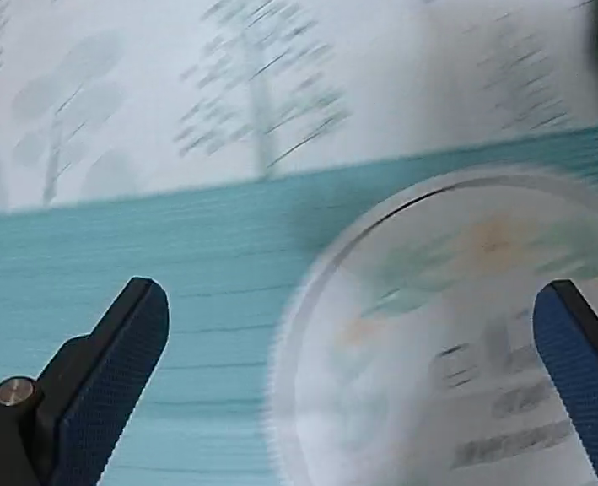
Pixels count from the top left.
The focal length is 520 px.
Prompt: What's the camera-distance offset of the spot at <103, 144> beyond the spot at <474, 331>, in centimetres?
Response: 5.3

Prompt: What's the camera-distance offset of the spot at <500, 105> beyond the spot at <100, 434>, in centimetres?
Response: 14.4

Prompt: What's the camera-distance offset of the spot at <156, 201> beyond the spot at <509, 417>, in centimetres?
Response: 5.0

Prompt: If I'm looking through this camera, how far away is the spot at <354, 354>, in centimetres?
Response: 21.9

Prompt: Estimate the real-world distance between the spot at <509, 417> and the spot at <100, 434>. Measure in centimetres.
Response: 17.4

